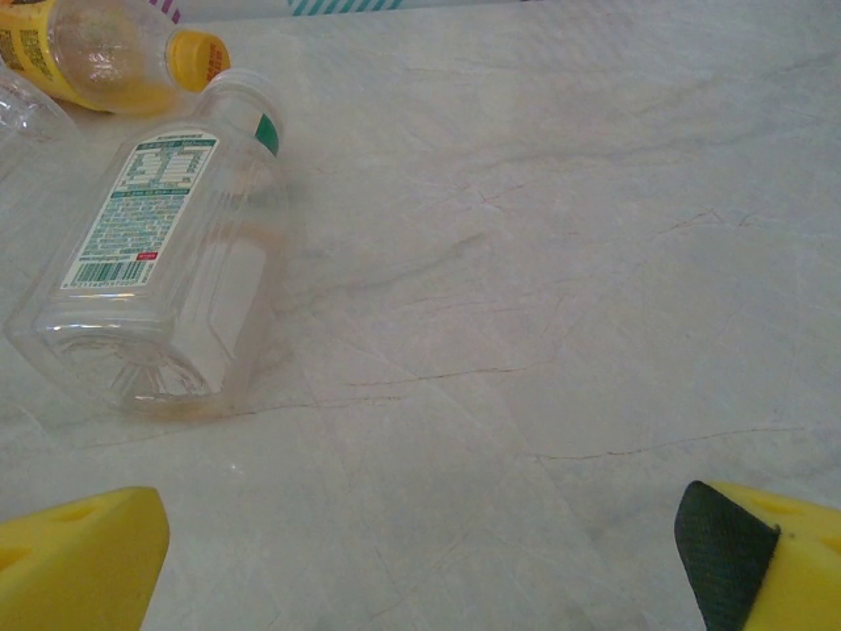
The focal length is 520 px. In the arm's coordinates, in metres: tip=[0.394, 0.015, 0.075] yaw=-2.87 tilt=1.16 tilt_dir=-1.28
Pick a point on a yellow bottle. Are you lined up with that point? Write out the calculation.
Yellow bottle: at (105, 53)
Going straight down, the gripper lands at: (436, 592)
Gap right in the picture ≈ -0.173 m
Gap up in the picture ≈ 0.260 m
Picture right, in the arm's axes = (cos(yaw), sin(yaw)) = (cos(-2.87), sin(-2.87)) = (-0.963, -0.268)
Picture up, in the arm's axes = (-sin(yaw), cos(yaw)) = (0.268, -0.963)
Move = gap right × picture right + gap up × picture up = -0.173 × (-0.963, -0.268) + 0.260 × (0.268, -0.963) = (0.236, -0.204) m
Goal = tip + move = (0.394, 0.015) + (0.236, -0.204) = (0.630, -0.189) m
Length of the move = √(0.236² + (-0.204)²) = 0.312 m
Lined up (within 0.02 m)? 0.312 ≥ 0.02, so no
